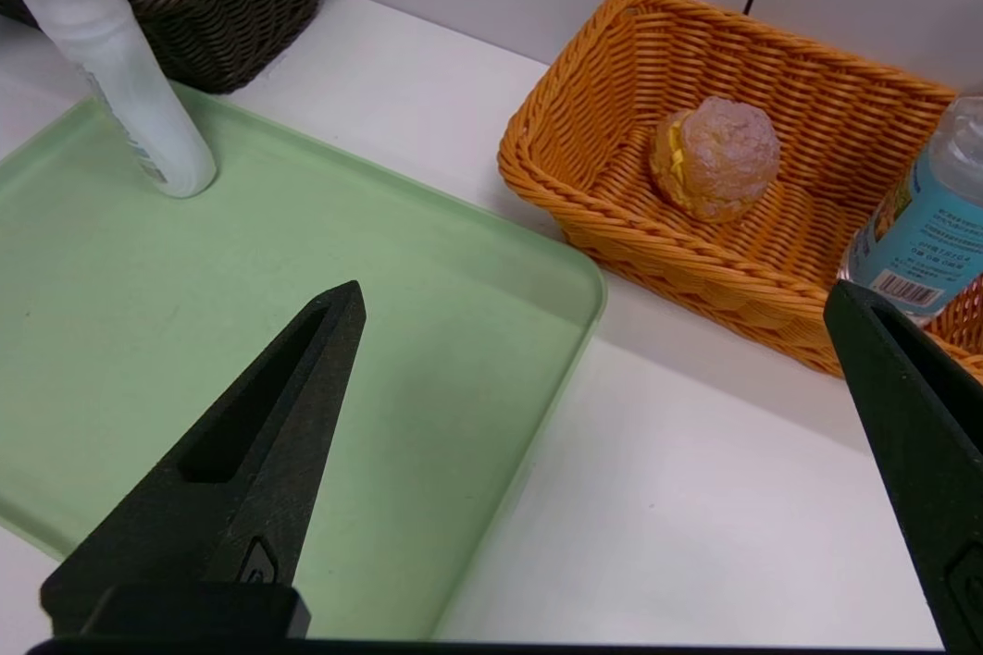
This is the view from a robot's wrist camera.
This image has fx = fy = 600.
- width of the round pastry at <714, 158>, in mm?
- About 75 mm
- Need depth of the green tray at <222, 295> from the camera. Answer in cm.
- About 34.6 cm
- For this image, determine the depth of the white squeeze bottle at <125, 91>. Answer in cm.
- About 31.0 cm
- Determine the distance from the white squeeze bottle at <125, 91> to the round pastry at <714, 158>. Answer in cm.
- About 31.9 cm
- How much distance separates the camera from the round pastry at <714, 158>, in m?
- About 0.346 m
